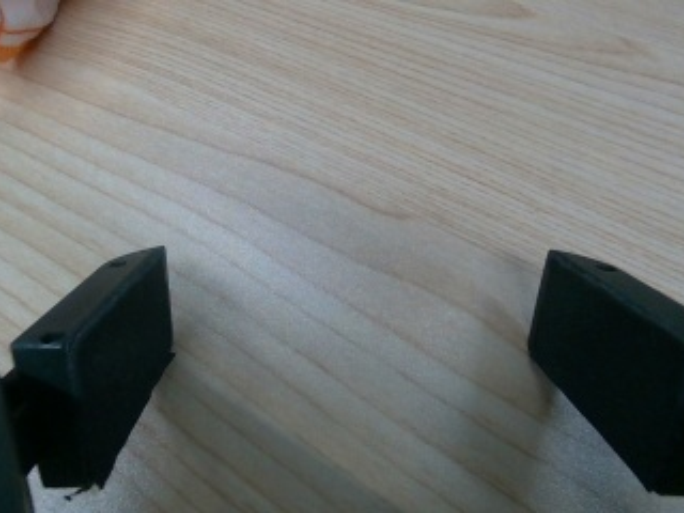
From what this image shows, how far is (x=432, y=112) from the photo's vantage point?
136mm

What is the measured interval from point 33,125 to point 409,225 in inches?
4.29

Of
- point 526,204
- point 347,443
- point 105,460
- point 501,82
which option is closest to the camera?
point 105,460

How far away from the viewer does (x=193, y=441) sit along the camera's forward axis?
3.54 inches

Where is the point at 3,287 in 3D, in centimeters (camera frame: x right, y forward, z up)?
(-7.9, 10.2, -0.7)

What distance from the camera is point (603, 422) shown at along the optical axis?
7.5 centimetres

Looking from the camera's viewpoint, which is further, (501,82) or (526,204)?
(501,82)

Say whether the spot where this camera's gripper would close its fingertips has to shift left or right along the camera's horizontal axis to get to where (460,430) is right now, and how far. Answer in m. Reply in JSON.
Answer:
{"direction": "right", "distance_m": 0.024}

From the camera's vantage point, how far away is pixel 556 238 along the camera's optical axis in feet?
0.388

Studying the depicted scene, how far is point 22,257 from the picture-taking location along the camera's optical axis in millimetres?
106

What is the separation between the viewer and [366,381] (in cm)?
9.8

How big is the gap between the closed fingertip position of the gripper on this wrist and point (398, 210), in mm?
24

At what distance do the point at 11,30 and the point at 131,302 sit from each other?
11.2cm

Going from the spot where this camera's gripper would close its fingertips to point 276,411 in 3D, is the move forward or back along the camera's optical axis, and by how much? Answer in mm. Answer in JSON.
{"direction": "back", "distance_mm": 19}

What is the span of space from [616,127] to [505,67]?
0.036 m

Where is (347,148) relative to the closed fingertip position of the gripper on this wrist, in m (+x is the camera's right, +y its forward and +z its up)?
(0.002, 0.015, 0.036)

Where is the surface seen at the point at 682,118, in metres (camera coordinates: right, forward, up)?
(0.097, 0.140, 0.039)

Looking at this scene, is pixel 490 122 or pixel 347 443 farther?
pixel 490 122

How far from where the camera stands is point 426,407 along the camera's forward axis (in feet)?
0.317

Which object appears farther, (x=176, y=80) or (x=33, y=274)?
(x=176, y=80)

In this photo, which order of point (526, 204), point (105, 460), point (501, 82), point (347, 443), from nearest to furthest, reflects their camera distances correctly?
point (105, 460), point (347, 443), point (526, 204), point (501, 82)

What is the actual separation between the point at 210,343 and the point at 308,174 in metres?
0.051

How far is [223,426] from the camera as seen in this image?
9.2 centimetres

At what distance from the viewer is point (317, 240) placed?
0.373 ft

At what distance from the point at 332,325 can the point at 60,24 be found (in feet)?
0.446

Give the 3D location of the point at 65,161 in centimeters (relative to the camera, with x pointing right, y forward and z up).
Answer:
(-7.5, 12.0, 2.6)
